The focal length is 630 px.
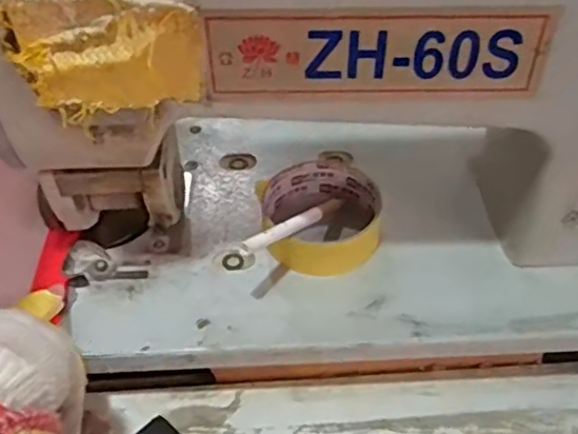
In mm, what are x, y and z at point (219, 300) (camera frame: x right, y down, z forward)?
(-44, 53, 401)

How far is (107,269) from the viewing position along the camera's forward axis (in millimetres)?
417

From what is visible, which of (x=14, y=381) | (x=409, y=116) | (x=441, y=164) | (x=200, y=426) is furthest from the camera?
(x=441, y=164)

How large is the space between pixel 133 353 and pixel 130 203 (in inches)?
4.30

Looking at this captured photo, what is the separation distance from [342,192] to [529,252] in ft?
0.446

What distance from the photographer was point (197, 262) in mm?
424

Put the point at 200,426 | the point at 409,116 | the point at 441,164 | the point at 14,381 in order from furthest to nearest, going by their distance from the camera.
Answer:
1. the point at 441,164
2. the point at 200,426
3. the point at 409,116
4. the point at 14,381

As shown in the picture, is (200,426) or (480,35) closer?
(480,35)

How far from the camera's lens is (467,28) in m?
0.298

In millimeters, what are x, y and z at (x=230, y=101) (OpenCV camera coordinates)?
(-30, -59, 326)

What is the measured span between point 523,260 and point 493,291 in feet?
0.103

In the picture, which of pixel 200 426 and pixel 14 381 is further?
pixel 200 426

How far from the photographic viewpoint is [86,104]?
30.9 centimetres

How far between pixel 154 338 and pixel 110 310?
0.129 feet

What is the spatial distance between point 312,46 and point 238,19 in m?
0.037

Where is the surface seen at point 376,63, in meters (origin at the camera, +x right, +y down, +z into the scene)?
(0.043, -0.076, 0.310)

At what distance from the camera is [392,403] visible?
0.405m

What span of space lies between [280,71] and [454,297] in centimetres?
18.7

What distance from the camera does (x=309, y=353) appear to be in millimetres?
380

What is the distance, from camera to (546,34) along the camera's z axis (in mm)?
300

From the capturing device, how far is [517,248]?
40.7 centimetres

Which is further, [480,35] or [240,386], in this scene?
[240,386]

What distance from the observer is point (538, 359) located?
0.427m
